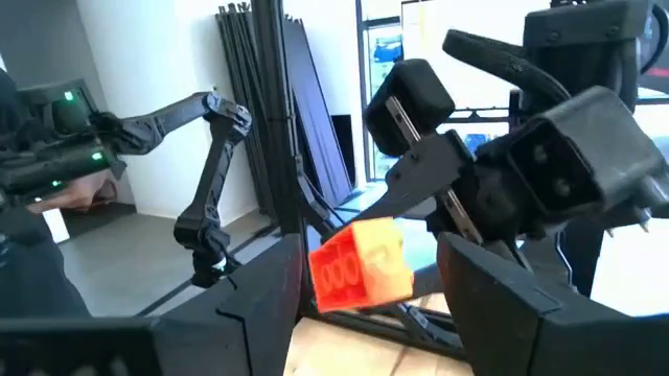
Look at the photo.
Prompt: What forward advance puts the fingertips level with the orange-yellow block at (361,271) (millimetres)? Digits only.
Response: 18

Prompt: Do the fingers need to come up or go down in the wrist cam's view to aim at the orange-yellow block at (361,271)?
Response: down

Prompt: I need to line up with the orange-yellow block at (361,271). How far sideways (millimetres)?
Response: left 2

